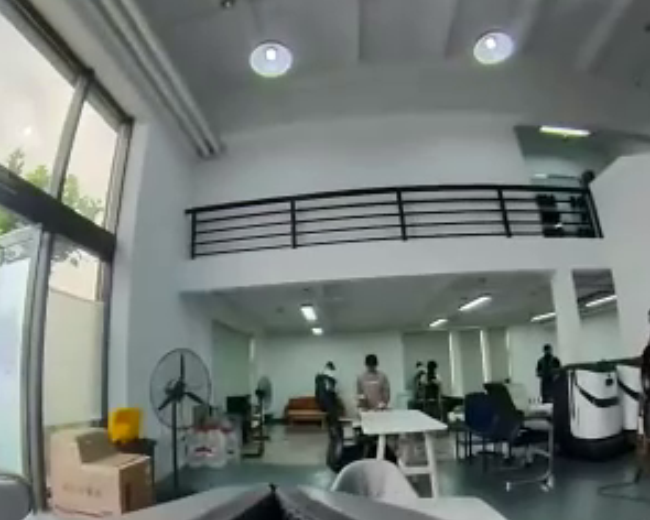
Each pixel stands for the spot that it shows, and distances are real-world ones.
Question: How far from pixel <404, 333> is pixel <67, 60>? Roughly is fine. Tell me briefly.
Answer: Somewhere around 6.9 m.

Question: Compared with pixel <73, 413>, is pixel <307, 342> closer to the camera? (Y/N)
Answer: N.

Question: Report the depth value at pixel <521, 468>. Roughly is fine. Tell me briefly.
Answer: Roughly 2.8 m from the viewpoint.

